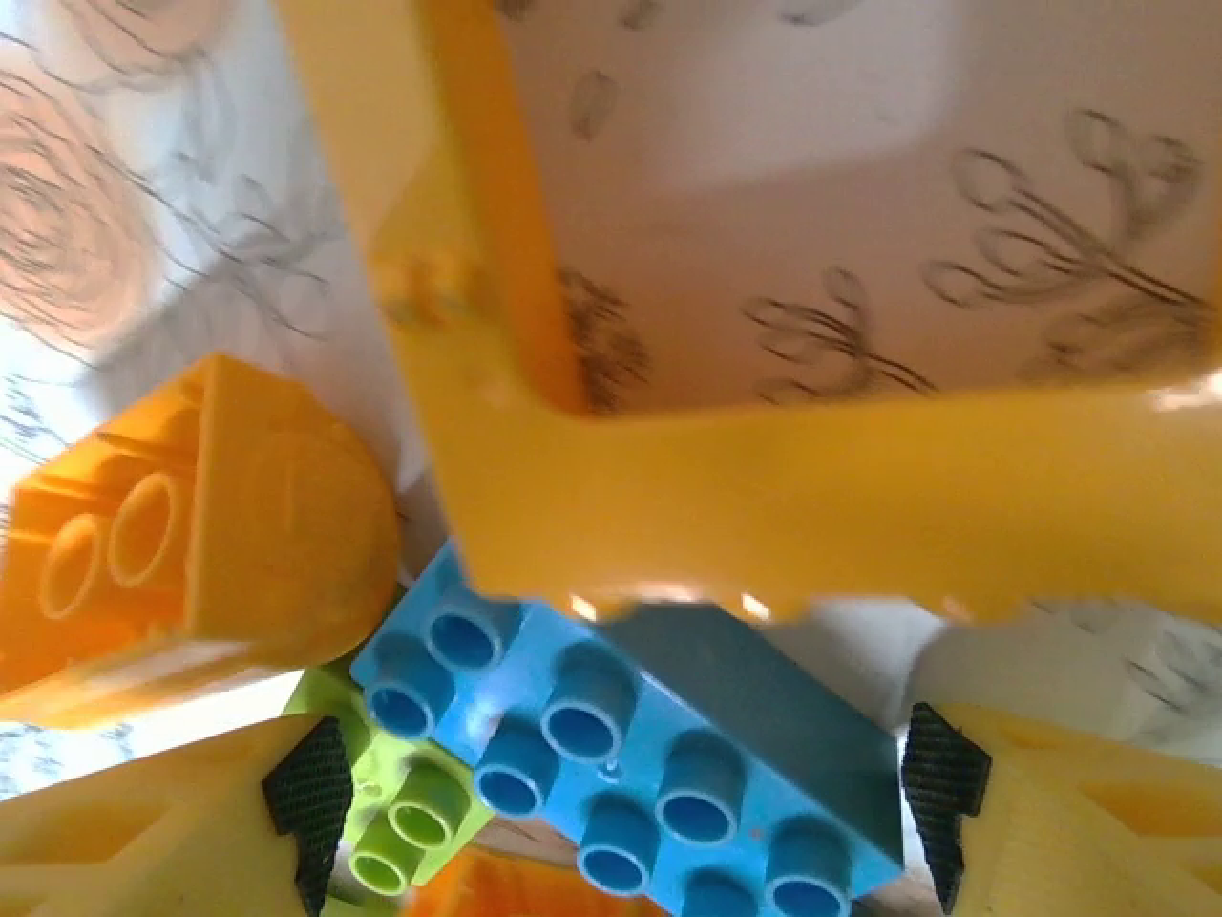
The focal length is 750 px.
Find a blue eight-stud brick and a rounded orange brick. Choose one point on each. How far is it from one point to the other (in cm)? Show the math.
Blue eight-stud brick: pixel (631, 755), depth ≈ 8.8 cm
Rounded orange brick: pixel (193, 518), depth ≈ 7.8 cm
Gap in the image plane ≈ 5.5 cm
Depth gap = 8.8 - 7.8 = 1.0 cm
Total distance = √(gap in the image plane² + depth gap²) = √(5.5² + 1.0²) = 5.6 cm
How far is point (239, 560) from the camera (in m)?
0.079
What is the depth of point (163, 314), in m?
0.100
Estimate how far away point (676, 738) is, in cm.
8.6
